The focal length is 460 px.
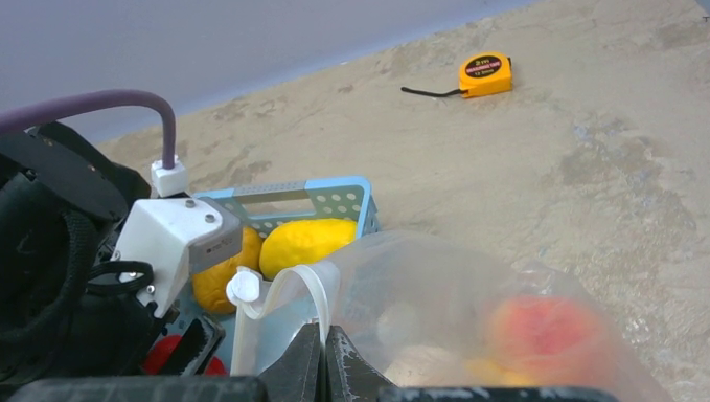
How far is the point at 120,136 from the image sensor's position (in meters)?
0.797

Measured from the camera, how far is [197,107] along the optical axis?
2.492 ft

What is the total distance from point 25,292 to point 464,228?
1.115ft

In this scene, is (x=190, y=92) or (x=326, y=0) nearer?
(x=326, y=0)

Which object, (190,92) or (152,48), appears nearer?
(152,48)

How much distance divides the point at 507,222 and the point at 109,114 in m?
0.706

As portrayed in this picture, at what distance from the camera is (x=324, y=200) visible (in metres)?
0.412

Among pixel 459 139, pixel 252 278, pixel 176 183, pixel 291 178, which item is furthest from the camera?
pixel 291 178

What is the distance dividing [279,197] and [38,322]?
0.865 feet

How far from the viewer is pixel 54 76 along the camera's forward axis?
0.738 metres

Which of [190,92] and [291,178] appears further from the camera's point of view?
[190,92]

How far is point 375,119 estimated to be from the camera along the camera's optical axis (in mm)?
569

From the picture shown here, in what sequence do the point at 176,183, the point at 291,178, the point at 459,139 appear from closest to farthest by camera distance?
1. the point at 176,183
2. the point at 459,139
3. the point at 291,178

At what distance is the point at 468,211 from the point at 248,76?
0.457 meters

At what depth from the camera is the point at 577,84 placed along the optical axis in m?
0.490

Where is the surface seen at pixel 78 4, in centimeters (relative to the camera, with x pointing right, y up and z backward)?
(-40.2, 28.6, -64.6)

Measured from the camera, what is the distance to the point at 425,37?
650mm

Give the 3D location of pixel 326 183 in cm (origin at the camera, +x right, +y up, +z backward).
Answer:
(-2.5, 1.5, -40.2)

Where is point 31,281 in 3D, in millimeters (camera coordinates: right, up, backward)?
(-136, -33, -181)

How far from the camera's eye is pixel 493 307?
14.14 inches

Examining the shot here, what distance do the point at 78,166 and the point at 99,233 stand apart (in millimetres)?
37

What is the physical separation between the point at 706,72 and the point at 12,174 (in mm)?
548

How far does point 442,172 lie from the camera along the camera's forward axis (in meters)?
0.476
